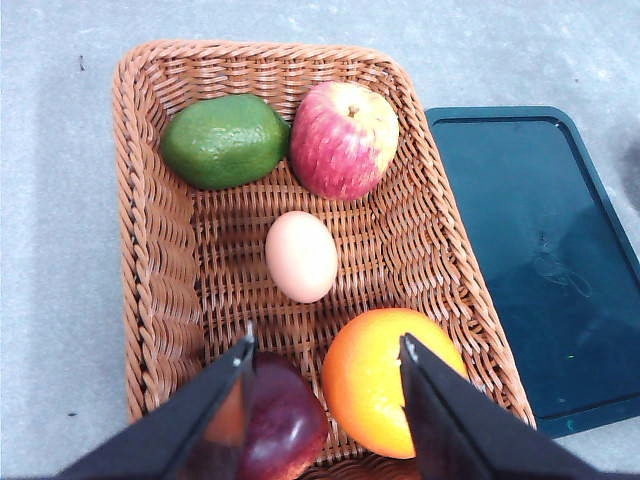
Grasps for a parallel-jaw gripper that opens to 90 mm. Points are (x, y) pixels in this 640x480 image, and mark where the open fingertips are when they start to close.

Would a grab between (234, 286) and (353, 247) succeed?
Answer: Yes

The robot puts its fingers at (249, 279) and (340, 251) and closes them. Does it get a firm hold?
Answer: Yes

